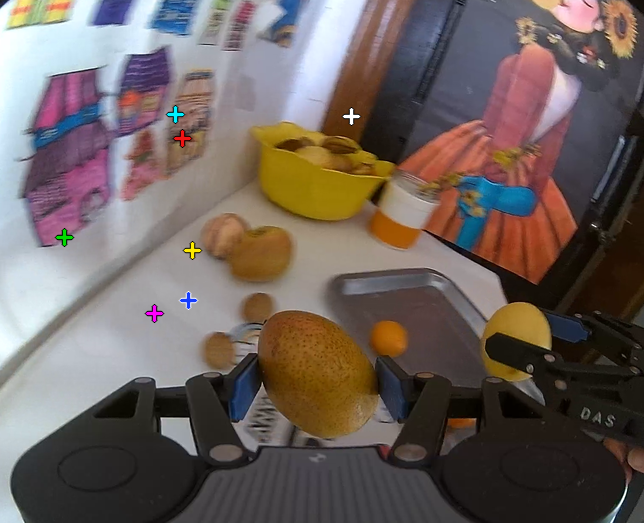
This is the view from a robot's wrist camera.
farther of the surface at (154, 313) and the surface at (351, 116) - the surface at (351, 116)
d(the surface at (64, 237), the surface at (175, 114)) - 0.137 m
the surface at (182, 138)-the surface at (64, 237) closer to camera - the surface at (64, 237)
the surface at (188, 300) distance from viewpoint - 0.254 m
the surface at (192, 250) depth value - 0.308 m
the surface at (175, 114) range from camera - 0.227 m
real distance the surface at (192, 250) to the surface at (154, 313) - 0.097 m
